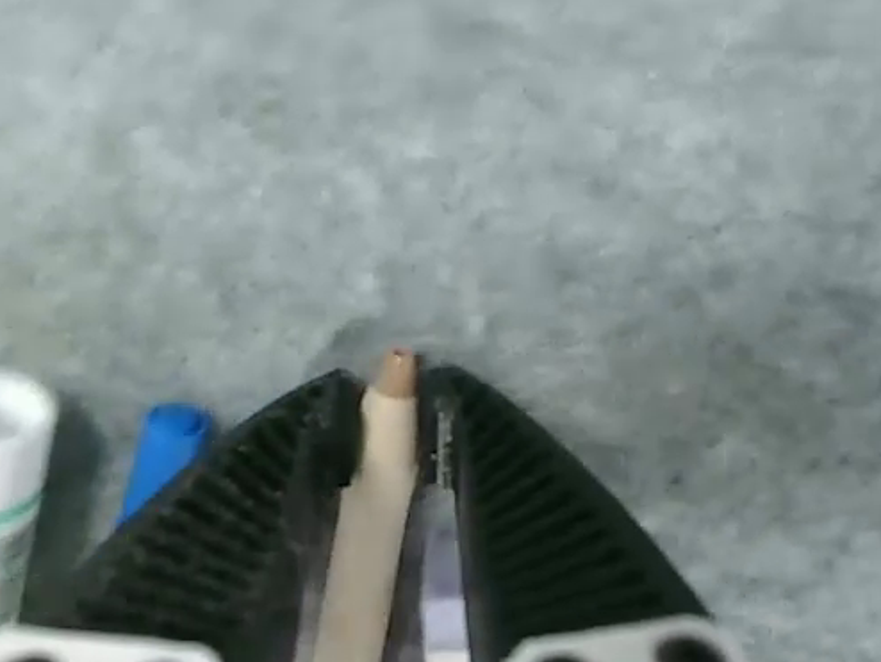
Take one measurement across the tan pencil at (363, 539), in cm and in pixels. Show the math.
True span ~ 1.0 cm
Opposite edges: (333, 533), (401, 547)
Apparent span = sqrt((401 - 333)**2 + (547 - 533)**2) = 69 px
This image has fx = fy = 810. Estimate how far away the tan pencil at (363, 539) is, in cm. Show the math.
Distance from the camera = focal length * true span / apparent span = 810 * 1.0 / 69 = 11.7 cm
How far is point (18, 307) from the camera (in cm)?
11.9
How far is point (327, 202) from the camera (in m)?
0.111
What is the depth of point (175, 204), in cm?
11.2
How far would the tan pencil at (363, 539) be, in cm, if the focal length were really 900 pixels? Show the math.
Distance from the camera = focal length * true span / apparent span = 900 * 1.0 / 69 = 13.0 cm
